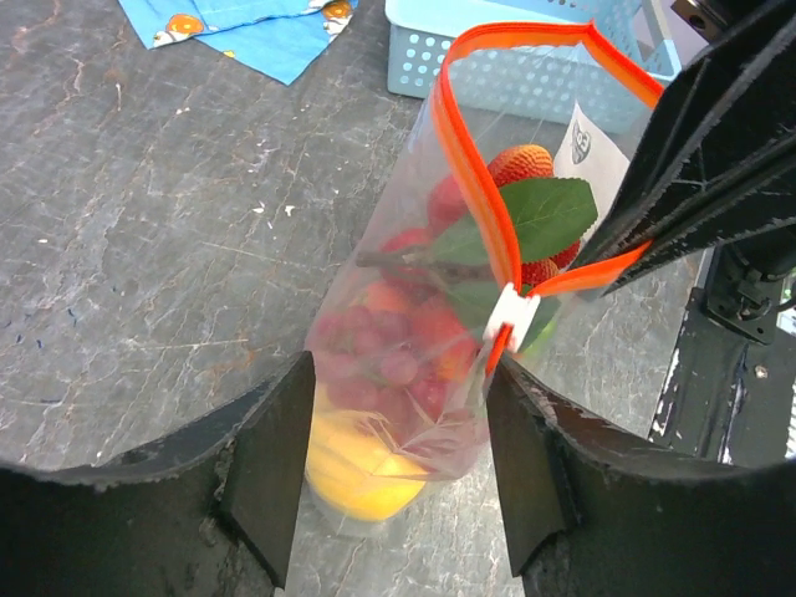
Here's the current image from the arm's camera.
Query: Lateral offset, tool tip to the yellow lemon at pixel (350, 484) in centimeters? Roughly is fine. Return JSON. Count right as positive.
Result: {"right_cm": -3}
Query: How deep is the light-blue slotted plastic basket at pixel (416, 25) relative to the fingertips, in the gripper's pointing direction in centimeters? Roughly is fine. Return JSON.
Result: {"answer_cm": 38}
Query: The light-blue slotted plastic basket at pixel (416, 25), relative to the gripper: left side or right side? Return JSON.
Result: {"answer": "right"}
